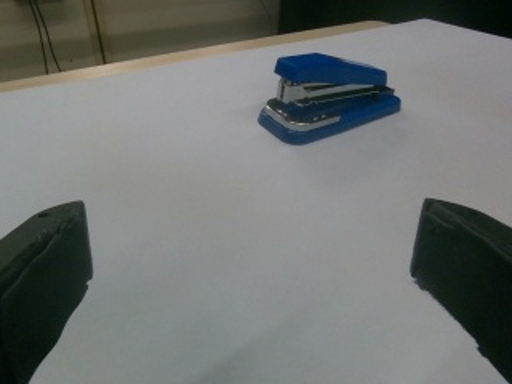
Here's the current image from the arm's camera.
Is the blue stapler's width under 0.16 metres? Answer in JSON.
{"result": true}
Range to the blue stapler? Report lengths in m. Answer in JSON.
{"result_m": 0.294}
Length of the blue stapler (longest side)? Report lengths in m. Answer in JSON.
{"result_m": 0.113}
